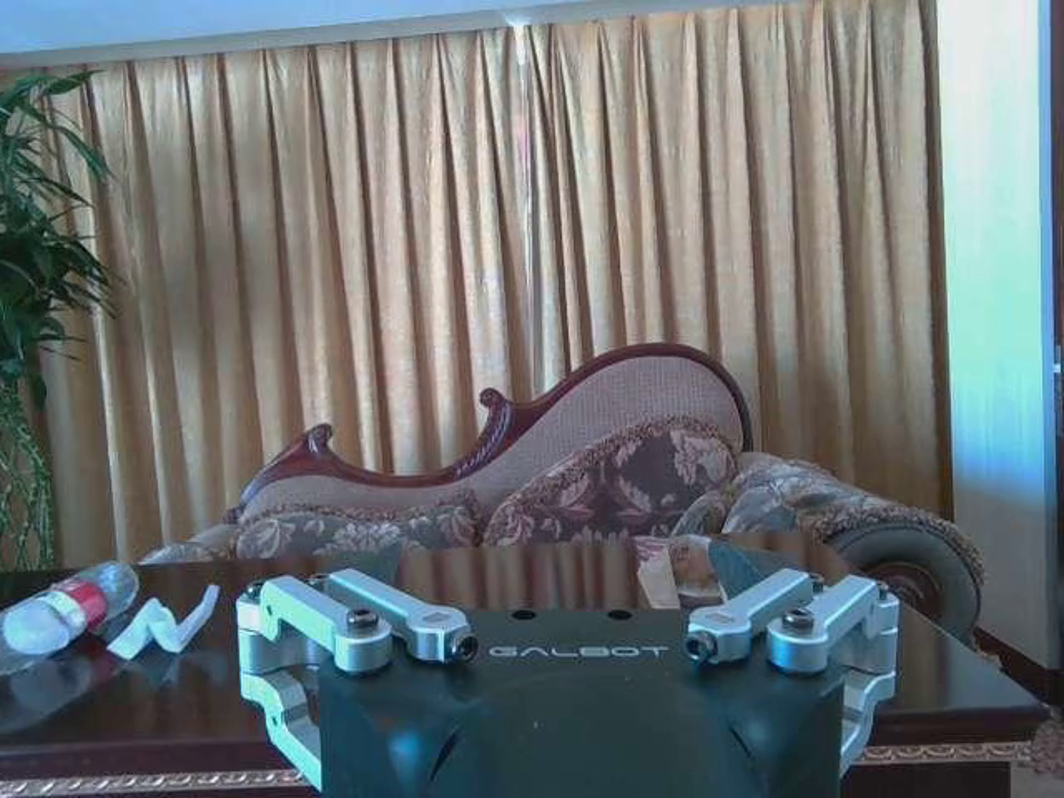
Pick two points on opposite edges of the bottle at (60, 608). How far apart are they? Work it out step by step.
True span ≈ 5.7 cm
Edge pixels: (50, 588), (75, 637)
Span in the image = √((75 − 50)² + (637 − 588)²) = 55 px
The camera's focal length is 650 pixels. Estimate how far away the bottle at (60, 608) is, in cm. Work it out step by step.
Distance = focal length × true span ÷ span in the image = 650 × 5.7 ÷ 55 = 67.4 cm
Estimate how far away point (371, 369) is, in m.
2.621
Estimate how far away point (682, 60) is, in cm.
254.4
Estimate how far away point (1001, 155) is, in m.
1.859
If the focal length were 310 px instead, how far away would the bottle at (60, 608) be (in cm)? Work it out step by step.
Distance = focal length × true span ÷ span in the image = 310 × 5.7 ÷ 55 = 32.1 cm
